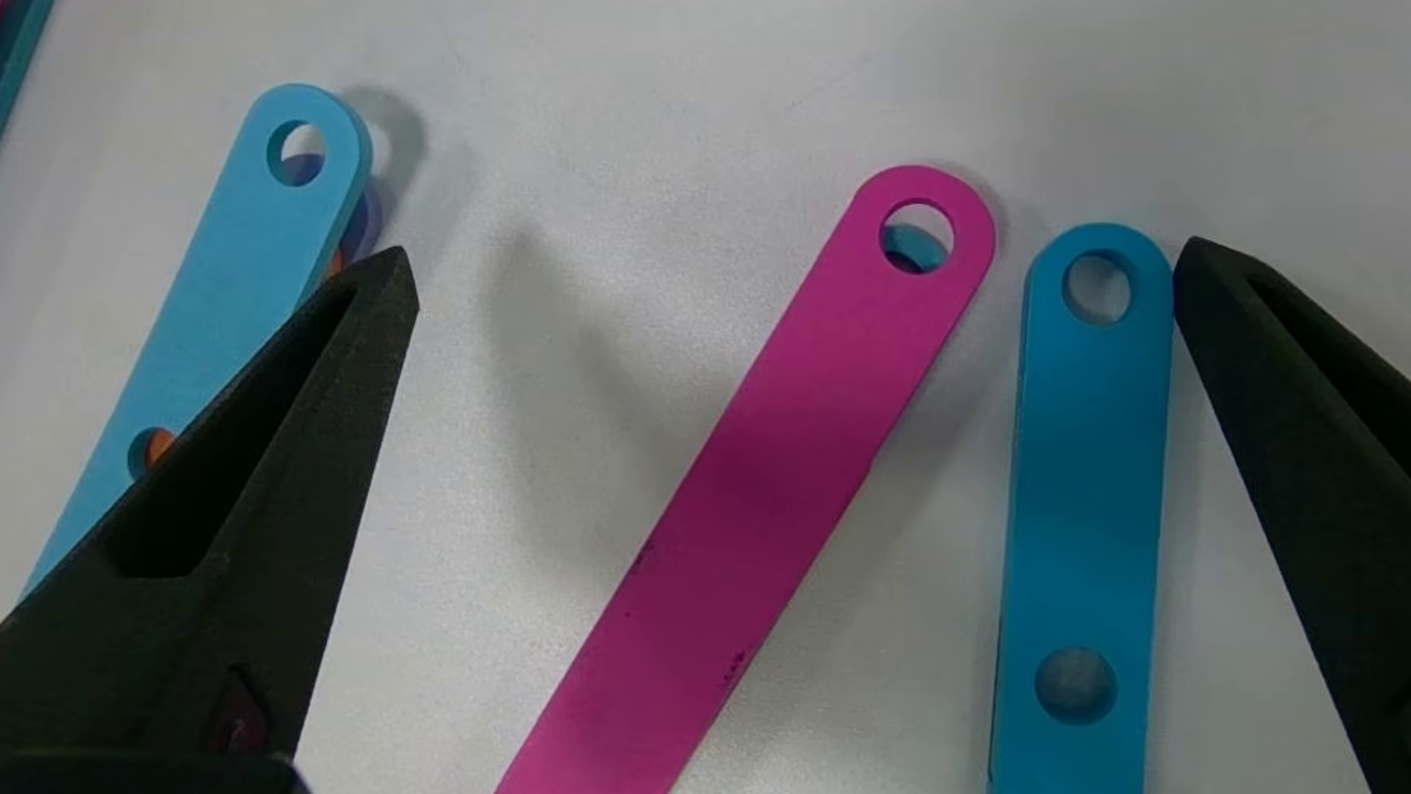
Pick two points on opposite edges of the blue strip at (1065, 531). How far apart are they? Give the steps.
Real span ≈ 1.9 cm
Edge pixels: (1007, 528), (1160, 538)
Span in the image = sqrt((1160 - 1007)^2 + (538 - 528)^2) = 153 px
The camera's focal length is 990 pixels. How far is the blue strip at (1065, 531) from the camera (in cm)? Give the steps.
Depth = focal length * real span / span in the image = 990 * 1.9 / 153 = 12.3 cm
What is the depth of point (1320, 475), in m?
0.093
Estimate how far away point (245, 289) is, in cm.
14.2
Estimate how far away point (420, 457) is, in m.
0.149
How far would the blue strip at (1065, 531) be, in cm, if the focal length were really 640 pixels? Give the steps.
Depth = focal length * real span / span in the image = 640 * 1.9 / 153 = 7.9 cm
